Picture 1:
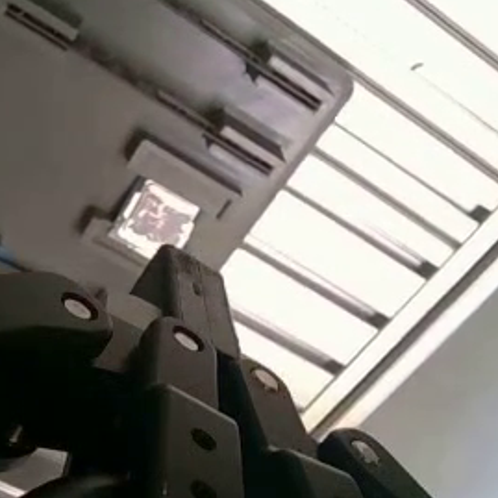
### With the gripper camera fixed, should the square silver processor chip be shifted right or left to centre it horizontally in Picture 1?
right

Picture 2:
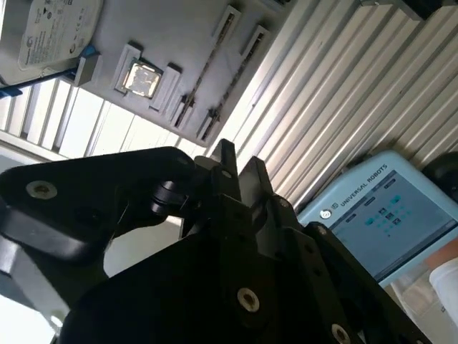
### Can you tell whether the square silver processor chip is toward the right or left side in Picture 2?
left

